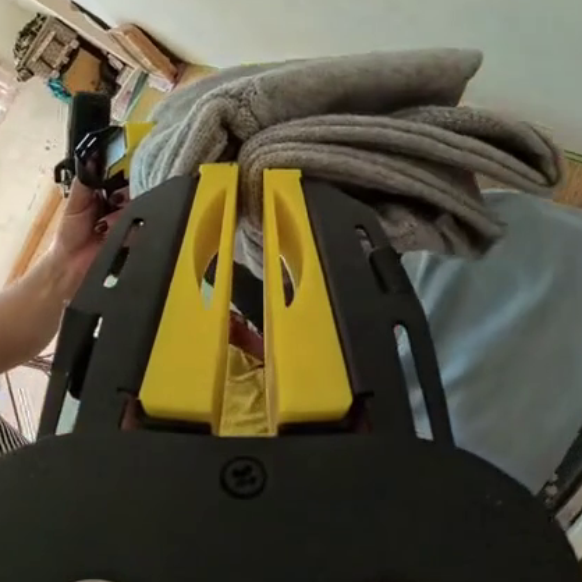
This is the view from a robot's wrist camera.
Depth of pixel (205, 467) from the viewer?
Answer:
About 0.054 m from the camera.
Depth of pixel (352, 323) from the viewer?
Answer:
About 0.079 m from the camera.
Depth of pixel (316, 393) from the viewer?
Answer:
About 0.071 m from the camera.
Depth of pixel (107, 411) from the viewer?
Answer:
About 0.062 m from the camera.
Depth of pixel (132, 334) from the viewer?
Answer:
About 0.071 m from the camera.
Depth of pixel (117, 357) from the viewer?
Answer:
About 0.068 m from the camera.
